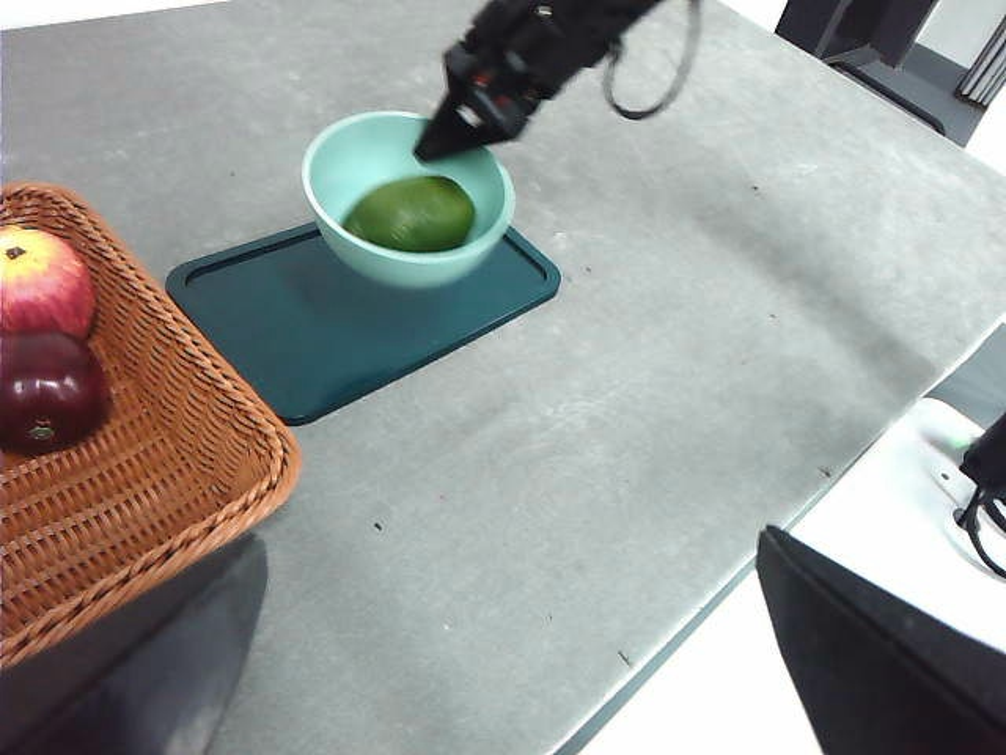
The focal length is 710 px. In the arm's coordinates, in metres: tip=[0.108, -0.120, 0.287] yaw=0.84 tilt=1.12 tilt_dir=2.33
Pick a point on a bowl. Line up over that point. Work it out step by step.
Bowl: pixel (338, 165)
Where the gripper would land: below the image
Gap right in the image ≈ -0.096 m
Gap up in the image ≈ 0.384 m
Image right, in the arm's axes = (cos(yaw), sin(yaw)) = (cos(0.84), sin(0.84)) = (0.667, 0.745)
Image up, in the arm's axes = (-sin(yaw), cos(yaw)) = (-0.745, 0.667)
Move = gap right × image right + gap up × image up = -0.096 × (0.667, 0.745) + 0.384 × (-0.745, 0.667) = (-0.350, 0.185) m
New position = tip + move = (0.108, -0.120) + (-0.350, 0.185) = (-0.242, 0.065) m
Length of the move = √((-0.350)² + 0.185²) = 0.396 m
Lined up already (within 0.02 m)? 0.396 ≥ 0.02, so no
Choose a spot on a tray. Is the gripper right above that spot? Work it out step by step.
Tray: pixel (316, 323)
Where the gripper would land: below the image
Gap right in the image ≈ -0.101 m
Gap up in the image ≈ 0.315 m
Image right, in the arm's axes = (cos(yaw), sin(yaw)) = (cos(0.84), sin(0.84)) = (0.667, 0.745)
Image up, in the arm's axes = (-sin(yaw), cos(yaw)) = (-0.745, 0.667)
Move = gap right × image right + gap up × image up = -0.101 × (0.667, 0.745) + 0.315 × (-0.745, 0.667) = (-0.302, 0.135) m
New position = tip + move = (0.108, -0.120) + (-0.302, 0.135) = (-0.194, 0.015) m
Length of the move = √((-0.302)² + 0.135²) = 0.331 m
Lined up (within 0.02 m)? 0.331 ≥ 0.02, so no
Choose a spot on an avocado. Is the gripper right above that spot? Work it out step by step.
Avocado: pixel (411, 213)
Where the gripper would land: below the image
Gap right in the image ≈ -0.043 m
Gap up in the image ≈ 0.364 m
Image right, in the arm's axes = (cos(yaw), sin(yaw)) = (cos(0.84), sin(0.84)) = (0.667, 0.745)
Image up, in the arm's axes = (-sin(yaw), cos(yaw)) = (-0.745, 0.667)
Move = gap right × image right + gap up × image up = -0.043 × (0.667, 0.745) + 0.364 × (-0.745, 0.667) = (-0.300, 0.211) m
New position = tip + move = (0.108, -0.120) + (-0.300, 0.211) = (-0.192, 0.091) m
Length of the move = √((-0.300)² + 0.211²) = 0.367 m
Lined up (within 0.02 m)? 0.367 ≥ 0.02, so no
